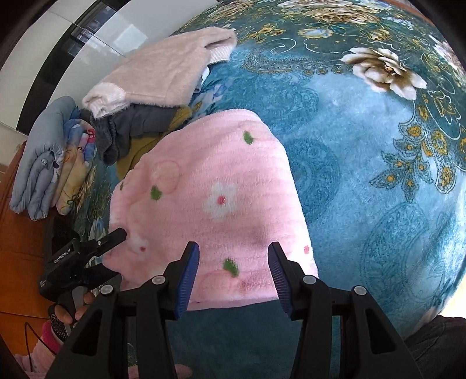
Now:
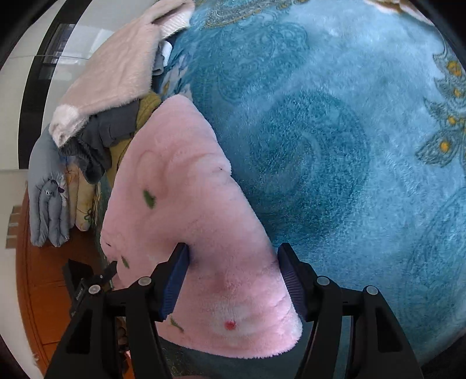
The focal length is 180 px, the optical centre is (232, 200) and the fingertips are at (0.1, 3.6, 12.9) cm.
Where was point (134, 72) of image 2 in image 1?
[184, 84]
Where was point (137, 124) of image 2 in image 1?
[169, 127]
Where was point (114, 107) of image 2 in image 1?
[157, 106]
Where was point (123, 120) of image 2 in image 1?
[158, 120]
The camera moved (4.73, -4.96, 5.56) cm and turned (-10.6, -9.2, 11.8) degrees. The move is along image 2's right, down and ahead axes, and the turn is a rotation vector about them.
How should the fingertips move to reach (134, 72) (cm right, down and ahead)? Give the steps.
Match in image 1: (184, 84)
Lens distortion: too large to triangulate
Depth ≈ 17.6 cm
Right of the camera ≈ -13.9 cm
Down from the camera ≈ -18.1 cm
Offset = (right, down, depth) - fingertips = (-13.9, -18.1, 17.6) - (0.1, 3.6, 12.9) = (-14.0, -21.7, 4.7) cm
Would the fingertips close on that exact spot? no
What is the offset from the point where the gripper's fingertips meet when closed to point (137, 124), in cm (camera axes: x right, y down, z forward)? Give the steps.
Match in image 1: (169, 127)
Lens distortion: too large to triangulate
Depth ≈ 23.4 cm
Right of the camera ≈ -14.9 cm
Down from the camera ≈ -11.9 cm
Offset = (right, down, depth) - fingertips = (-14.9, -11.9, 23.4) - (0.1, 3.6, 12.9) = (-15.0, -15.5, 10.5) cm
Would the fingertips close on that exact spot? no
